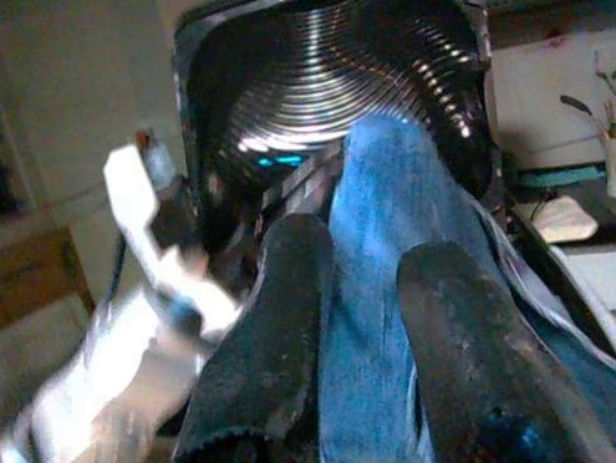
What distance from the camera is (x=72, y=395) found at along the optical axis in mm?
266

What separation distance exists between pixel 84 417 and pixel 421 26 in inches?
24.95

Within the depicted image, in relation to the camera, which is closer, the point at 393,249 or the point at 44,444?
the point at 393,249

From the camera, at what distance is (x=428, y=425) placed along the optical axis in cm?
6.8

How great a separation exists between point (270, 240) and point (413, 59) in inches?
26.37

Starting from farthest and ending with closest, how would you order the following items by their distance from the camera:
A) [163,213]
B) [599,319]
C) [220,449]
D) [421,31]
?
[421,31]
[599,319]
[163,213]
[220,449]

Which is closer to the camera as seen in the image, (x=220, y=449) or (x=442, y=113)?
(x=220, y=449)

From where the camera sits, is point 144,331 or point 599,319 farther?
point 599,319

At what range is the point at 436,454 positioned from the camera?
66mm

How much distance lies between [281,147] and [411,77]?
213 millimetres

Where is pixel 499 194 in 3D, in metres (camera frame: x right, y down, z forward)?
(0.270, -0.052, 0.696)

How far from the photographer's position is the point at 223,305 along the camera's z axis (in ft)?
0.84

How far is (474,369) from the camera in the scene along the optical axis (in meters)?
0.06

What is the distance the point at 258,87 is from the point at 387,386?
2.369ft

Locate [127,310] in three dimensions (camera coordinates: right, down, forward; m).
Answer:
(-0.095, 0.042, 0.269)

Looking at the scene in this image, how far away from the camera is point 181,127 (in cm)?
82.2

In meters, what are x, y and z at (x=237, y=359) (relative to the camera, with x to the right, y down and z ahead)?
(-0.009, 0.016, 0.064)

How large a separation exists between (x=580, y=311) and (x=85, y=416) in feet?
1.47

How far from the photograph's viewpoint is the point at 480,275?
7.9 centimetres

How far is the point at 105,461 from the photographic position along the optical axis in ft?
0.86

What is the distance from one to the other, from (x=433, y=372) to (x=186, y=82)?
2.647 ft

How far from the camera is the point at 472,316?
0.224ft

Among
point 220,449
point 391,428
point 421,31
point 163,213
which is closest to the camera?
point 220,449
